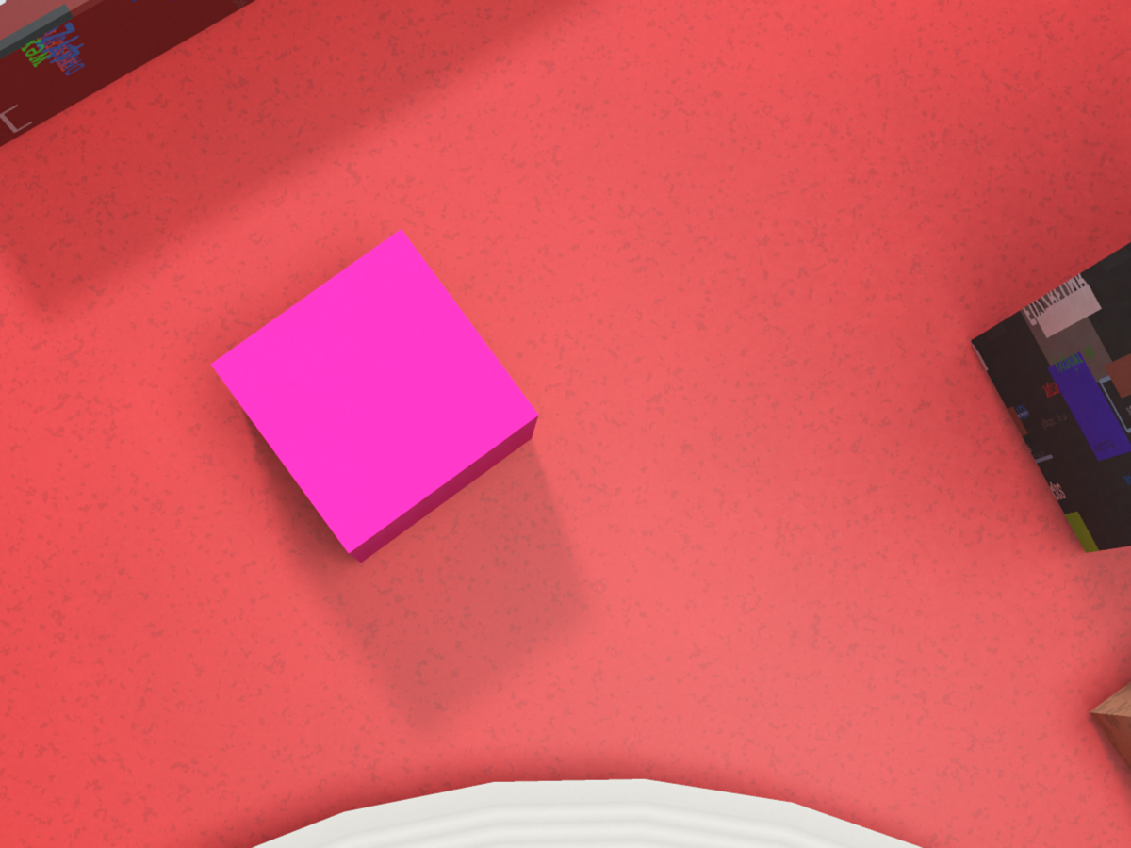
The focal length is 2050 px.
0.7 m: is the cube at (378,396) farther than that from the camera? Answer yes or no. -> no
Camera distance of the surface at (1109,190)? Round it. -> 0.34 m
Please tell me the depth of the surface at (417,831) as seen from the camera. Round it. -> 0.30 m
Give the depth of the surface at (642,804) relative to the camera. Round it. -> 0.30 m
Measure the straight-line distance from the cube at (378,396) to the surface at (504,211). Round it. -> 0.05 m
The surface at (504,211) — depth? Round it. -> 0.33 m
